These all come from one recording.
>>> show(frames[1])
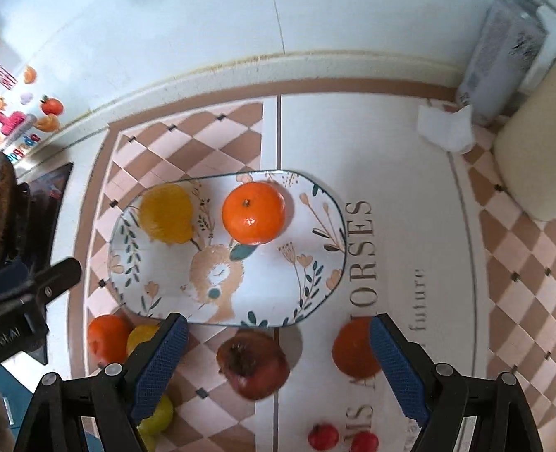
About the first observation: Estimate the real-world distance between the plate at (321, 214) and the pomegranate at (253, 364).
15.3 cm.
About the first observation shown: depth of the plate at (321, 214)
25.0 cm.
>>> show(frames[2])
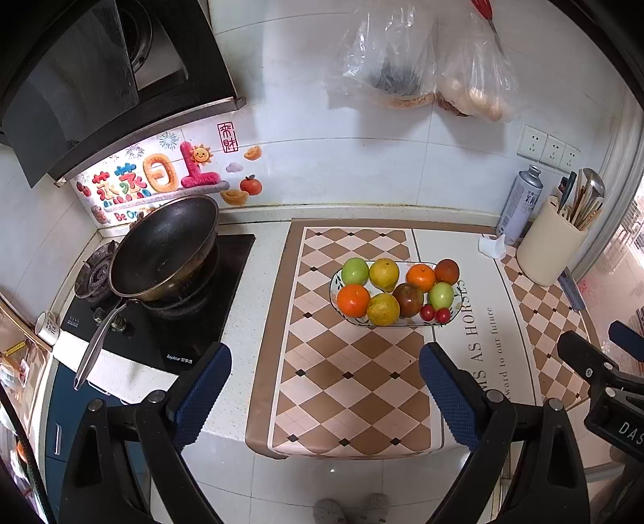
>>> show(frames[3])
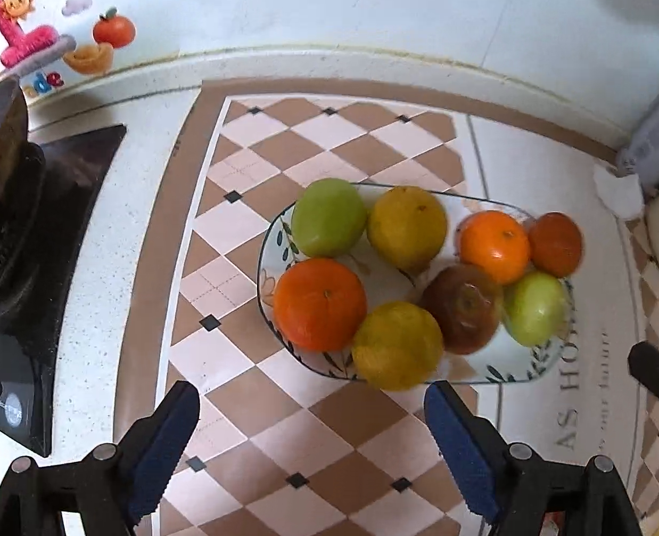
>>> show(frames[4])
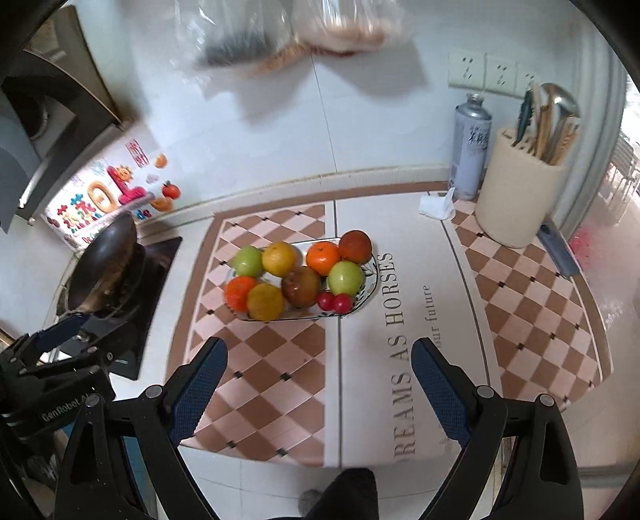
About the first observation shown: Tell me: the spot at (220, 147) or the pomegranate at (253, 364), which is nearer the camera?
The pomegranate at (253, 364).
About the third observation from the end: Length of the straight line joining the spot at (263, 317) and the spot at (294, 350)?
10.1 cm.
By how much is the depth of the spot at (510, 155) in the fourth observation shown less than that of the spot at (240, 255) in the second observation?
32.2 cm.
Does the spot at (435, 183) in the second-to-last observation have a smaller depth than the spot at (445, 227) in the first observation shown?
No.
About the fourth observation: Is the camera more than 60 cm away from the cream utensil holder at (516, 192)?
No.
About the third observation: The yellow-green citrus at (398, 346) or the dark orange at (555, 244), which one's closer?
The yellow-green citrus.
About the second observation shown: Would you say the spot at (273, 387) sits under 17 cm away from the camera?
No.
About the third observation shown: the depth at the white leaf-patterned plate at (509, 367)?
22.3 cm.
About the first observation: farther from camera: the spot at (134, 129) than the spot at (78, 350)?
Yes.
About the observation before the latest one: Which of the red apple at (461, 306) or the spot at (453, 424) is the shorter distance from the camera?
The spot at (453, 424).
